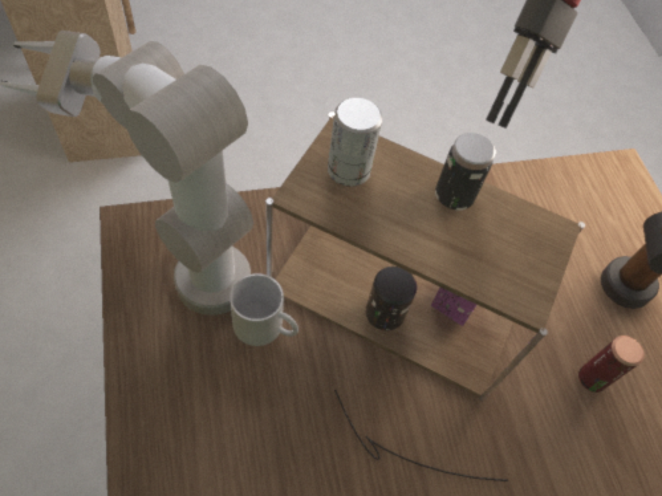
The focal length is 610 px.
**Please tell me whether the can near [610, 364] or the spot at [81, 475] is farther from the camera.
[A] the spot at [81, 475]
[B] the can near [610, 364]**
A

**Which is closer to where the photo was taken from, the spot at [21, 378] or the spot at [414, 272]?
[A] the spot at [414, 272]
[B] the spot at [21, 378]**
A

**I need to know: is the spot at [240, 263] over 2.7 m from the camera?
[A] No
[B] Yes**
A

